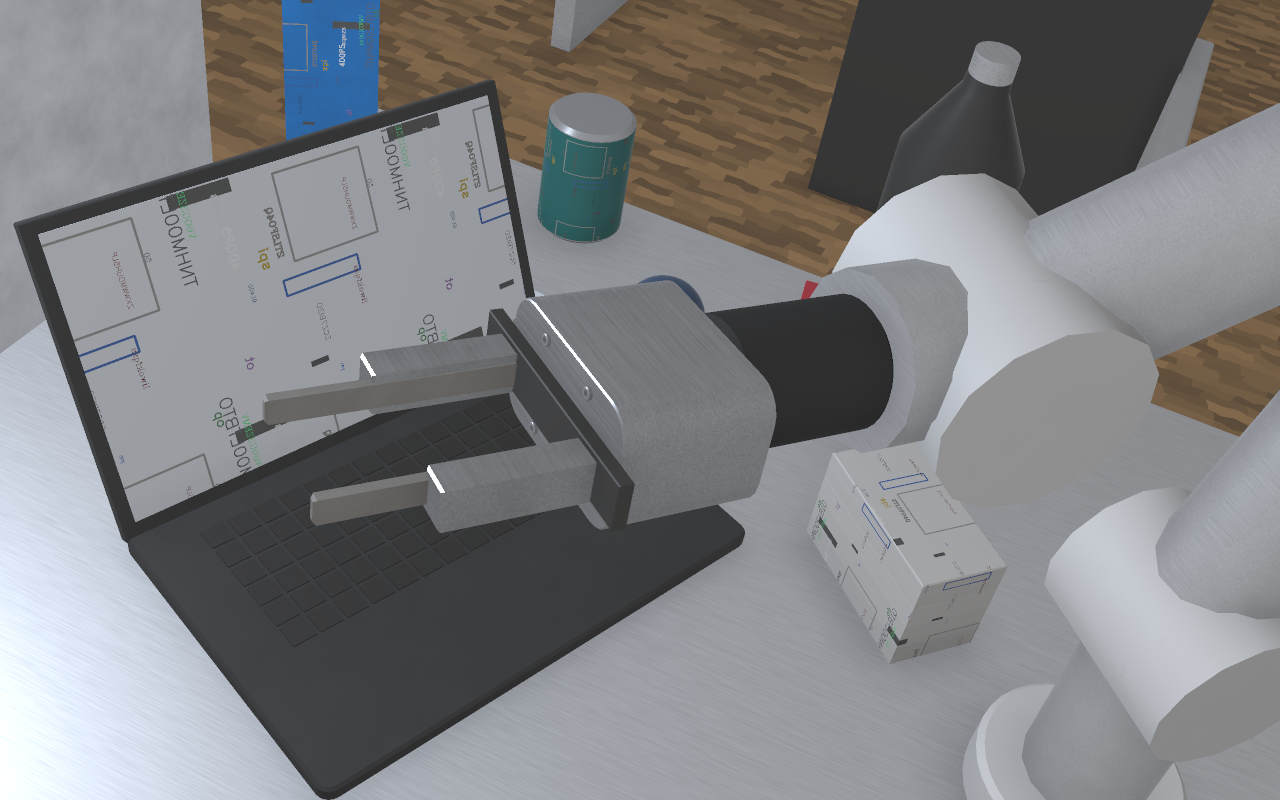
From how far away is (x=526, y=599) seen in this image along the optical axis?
2.891 ft

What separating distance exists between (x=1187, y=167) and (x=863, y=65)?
1963mm

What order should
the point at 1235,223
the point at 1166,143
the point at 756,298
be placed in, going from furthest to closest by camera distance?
the point at 1166,143 > the point at 756,298 > the point at 1235,223

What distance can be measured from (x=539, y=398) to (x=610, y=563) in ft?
1.426

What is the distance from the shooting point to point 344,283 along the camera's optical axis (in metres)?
0.932

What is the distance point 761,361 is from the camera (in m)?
0.502

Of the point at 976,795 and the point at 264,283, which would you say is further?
the point at 264,283

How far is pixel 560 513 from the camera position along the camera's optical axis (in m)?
0.940

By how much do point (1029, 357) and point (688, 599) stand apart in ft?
1.451

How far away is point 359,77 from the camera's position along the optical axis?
3.676 feet

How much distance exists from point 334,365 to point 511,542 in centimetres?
17.4

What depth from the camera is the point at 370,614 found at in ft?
2.804

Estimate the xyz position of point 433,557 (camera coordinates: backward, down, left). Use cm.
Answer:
(-89.4, 10.3, 13.5)

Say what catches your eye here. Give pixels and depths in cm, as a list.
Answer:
- laptop (234, 489): 91.2 cm

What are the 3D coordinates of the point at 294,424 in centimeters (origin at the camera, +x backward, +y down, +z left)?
(-93.0, 1.7, 23.4)

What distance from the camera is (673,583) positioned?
915 millimetres

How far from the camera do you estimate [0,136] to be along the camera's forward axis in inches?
45.54

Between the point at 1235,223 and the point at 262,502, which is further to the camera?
the point at 262,502
